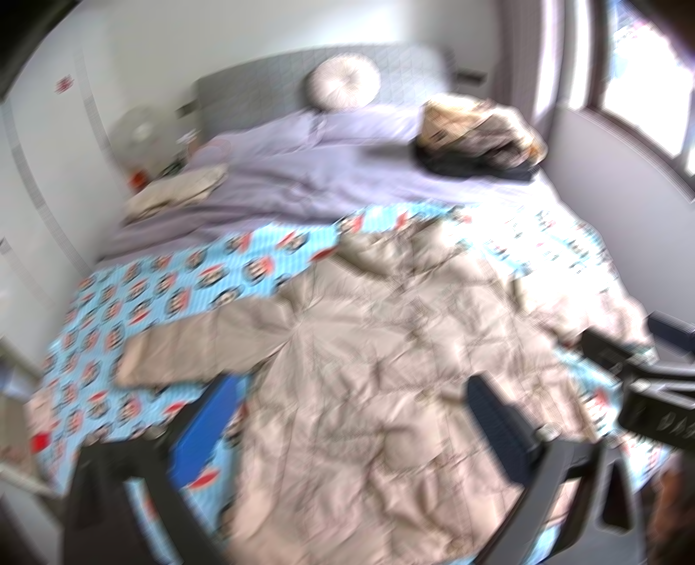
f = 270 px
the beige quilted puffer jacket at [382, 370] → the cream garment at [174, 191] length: 93 centimetres.
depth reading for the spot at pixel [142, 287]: 58 centimetres.
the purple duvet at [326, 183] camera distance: 74 centimetres.
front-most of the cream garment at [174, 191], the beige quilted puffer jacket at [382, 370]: The beige quilted puffer jacket.
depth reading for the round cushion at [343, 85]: 108 centimetres.
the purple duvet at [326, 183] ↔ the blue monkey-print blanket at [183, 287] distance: 49 centimetres.
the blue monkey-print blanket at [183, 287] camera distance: 55 centimetres.
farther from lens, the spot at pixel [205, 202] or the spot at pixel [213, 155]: The spot at pixel [213, 155].
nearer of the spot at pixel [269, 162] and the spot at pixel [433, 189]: The spot at pixel [433, 189].
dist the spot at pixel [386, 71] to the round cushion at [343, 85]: 27 centimetres.
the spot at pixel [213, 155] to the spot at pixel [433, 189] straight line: 97 centimetres.
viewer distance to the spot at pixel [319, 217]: 66 centimetres.
